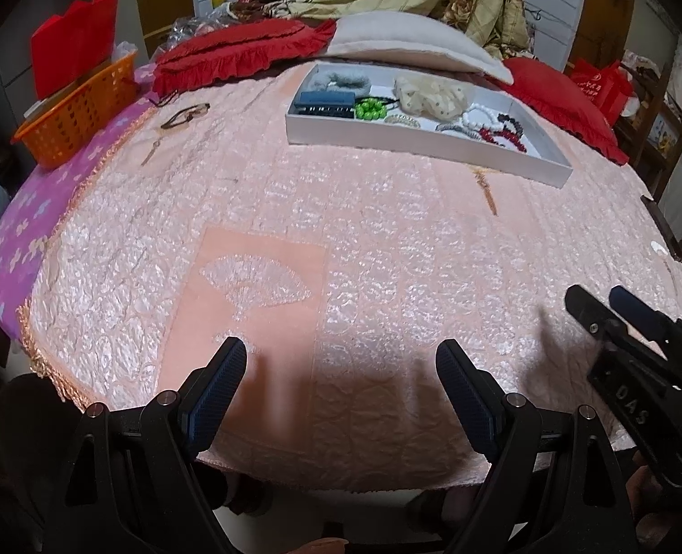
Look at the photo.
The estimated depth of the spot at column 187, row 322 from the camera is 0.154 m.
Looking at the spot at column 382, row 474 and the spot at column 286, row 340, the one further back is the spot at column 286, row 340.
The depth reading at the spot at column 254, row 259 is 0.182 m.
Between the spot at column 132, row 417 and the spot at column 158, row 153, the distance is 0.313 m.
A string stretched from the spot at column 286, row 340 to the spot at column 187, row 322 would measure 0.065 m.
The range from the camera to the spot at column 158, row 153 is 0.256 m.
